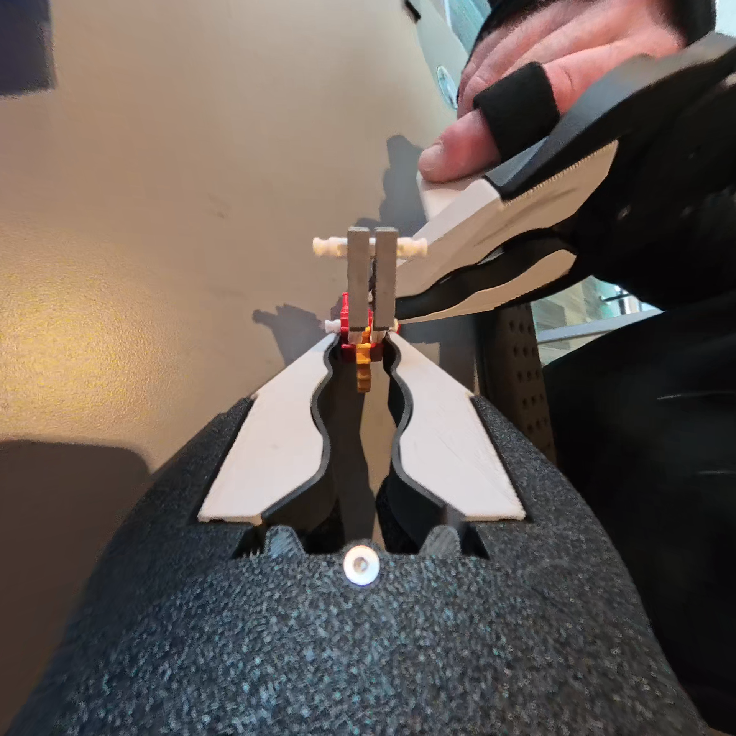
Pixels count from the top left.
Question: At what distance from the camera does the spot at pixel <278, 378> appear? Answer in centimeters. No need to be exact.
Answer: 10 cm

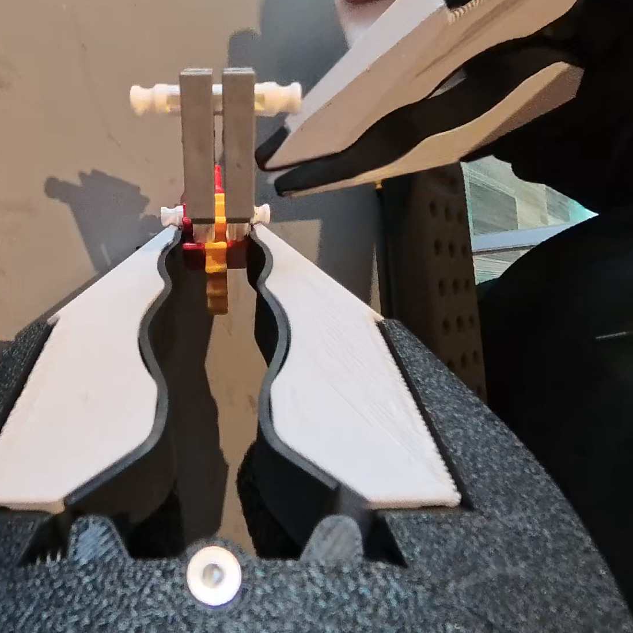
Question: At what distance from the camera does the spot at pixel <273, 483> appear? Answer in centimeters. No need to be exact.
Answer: 8 cm

